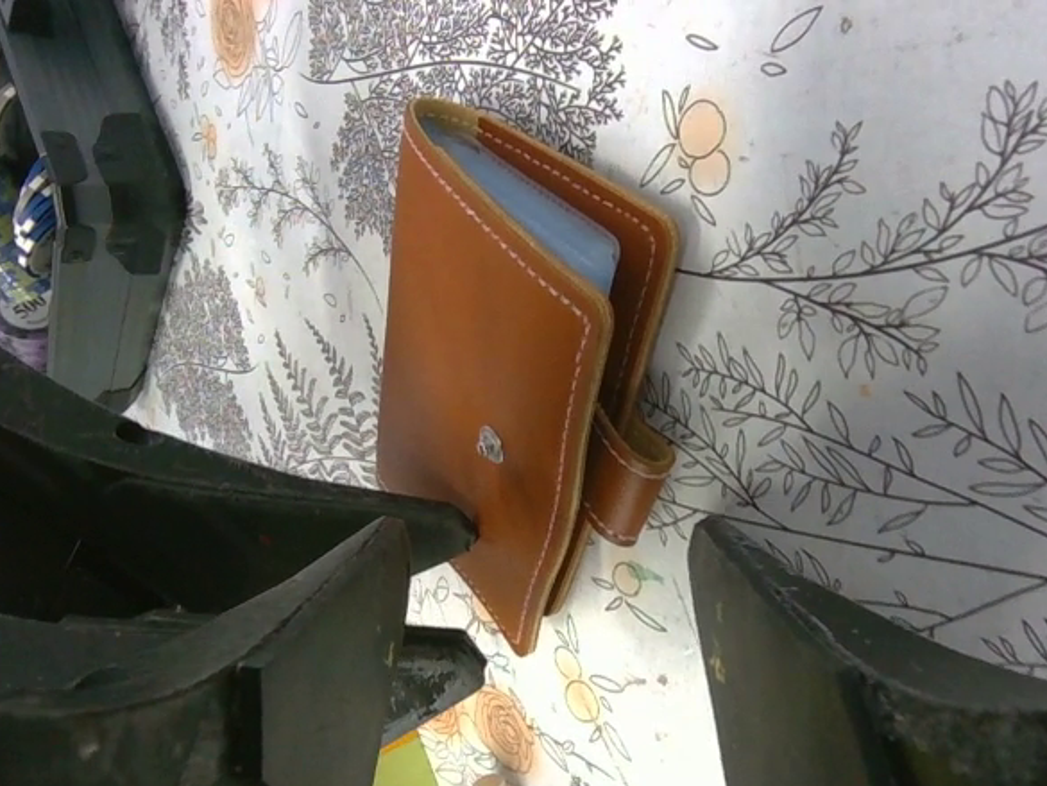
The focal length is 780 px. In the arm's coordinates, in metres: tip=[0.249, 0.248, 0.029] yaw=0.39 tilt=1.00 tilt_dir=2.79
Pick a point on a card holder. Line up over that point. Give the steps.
Card holder: pixel (532, 251)
Going straight down, the gripper lands at: (569, 526)
Error right in the picture ≈ 0.004 m
Error up in the picture ≈ 0.052 m
Picture right, in the arm's axes = (cos(yaw), sin(yaw)) = (cos(0.39), sin(0.39)) = (0.925, 0.380)
Picture up, in the arm's axes = (-sin(yaw), cos(yaw)) = (-0.380, 0.925)
Move = error right * picture right + error up * picture up = 0.004 * (0.925, 0.380) + 0.052 * (-0.380, 0.925) = (-0.016, 0.050) m
Target = tip + move = (0.249, 0.248) + (-0.016, 0.050) = (0.233, 0.298) m
Distance to move = sqrt((-0.016)^2 + 0.050^2) = 0.052 m
Lined up before moving (within 0.02 m)? 0.052 >= 0.02, so no
